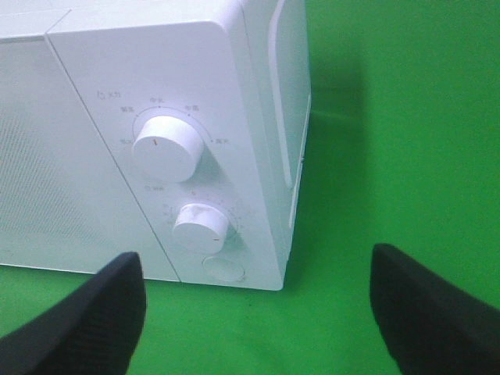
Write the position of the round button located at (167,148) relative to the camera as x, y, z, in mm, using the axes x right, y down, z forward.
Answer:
[-44, -13, 207]
